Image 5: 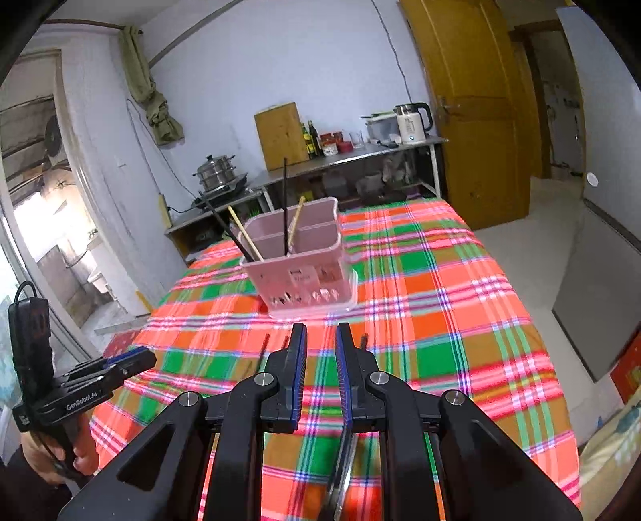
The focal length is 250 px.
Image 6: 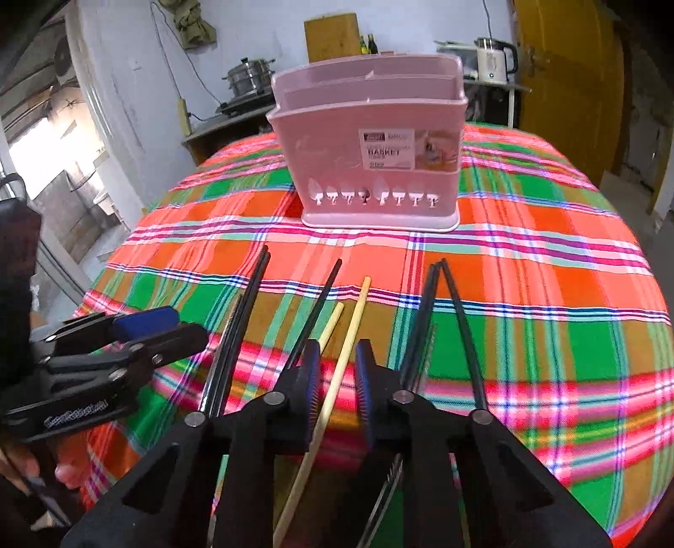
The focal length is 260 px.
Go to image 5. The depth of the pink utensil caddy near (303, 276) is 338 millimeters.
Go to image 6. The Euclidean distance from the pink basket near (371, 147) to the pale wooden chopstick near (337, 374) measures 152 millimeters.
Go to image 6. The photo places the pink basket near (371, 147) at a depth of 165 millimeters.
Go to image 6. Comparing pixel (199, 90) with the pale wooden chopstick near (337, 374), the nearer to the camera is the pale wooden chopstick near (337, 374).
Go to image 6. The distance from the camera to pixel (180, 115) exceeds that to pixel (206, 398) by 886 millimeters.
